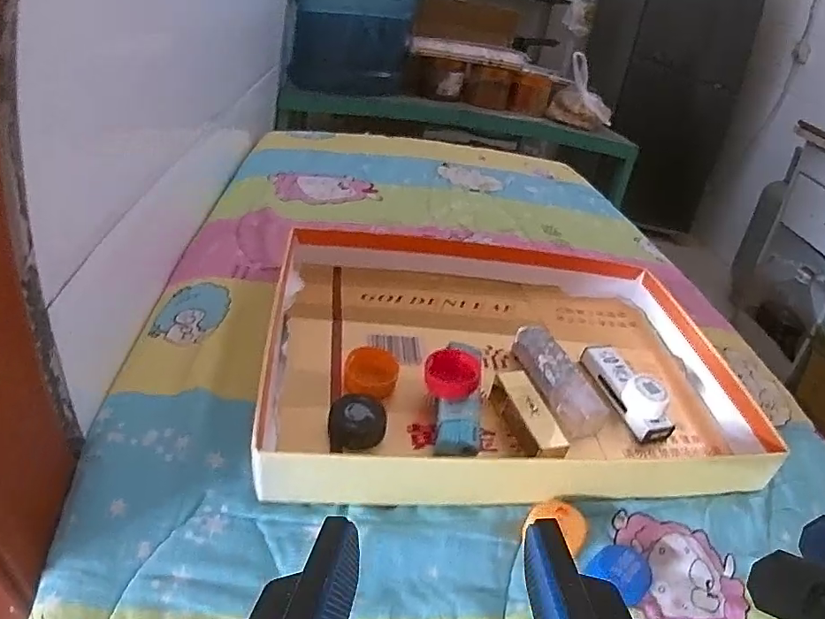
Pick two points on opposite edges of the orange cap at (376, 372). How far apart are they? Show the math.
Real size ≈ 3.0 cm
Edge pixels: (343, 366), (397, 377)
Size in pixels = √((397 - 343)² + (377 - 366)²) = 55 px
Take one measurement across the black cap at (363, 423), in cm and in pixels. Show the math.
Real size ≈ 3.0 cm
Edge pixels: (327, 423), (386, 423)
Size in pixels = 386 - 327 = 59 px
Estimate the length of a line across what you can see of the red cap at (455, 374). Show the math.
Real size ≈ 3.1 cm
Edge pixels: (424, 374), (481, 374)
Size in pixels = 481 - 424 = 57 px
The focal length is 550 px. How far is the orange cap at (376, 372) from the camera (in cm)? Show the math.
Depth = focal length × real size / size in pixels = 550 × 3.0 / 55 = 30.0 cm
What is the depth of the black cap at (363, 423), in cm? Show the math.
Depth = focal length × real size / size in pixels = 550 × 3.0 / 59 = 28.0 cm
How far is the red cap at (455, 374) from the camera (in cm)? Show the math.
Depth = focal length × real size / size in pixels = 550 × 3.1 / 57 = 29.9 cm
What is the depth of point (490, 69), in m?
1.062
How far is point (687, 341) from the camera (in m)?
0.392
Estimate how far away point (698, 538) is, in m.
0.259
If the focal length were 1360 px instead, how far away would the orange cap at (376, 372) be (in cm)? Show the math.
Depth = focal length × real size / size in pixels = 1360 × 3.0 / 55 = 74.2 cm
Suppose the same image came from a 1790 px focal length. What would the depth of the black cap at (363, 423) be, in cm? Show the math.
Depth = focal length × real size / size in pixels = 1790 × 3.0 / 59 = 91.0 cm
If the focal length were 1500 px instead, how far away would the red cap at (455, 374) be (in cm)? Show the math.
Depth = focal length × real size / size in pixels = 1500 × 3.1 / 57 = 81.6 cm
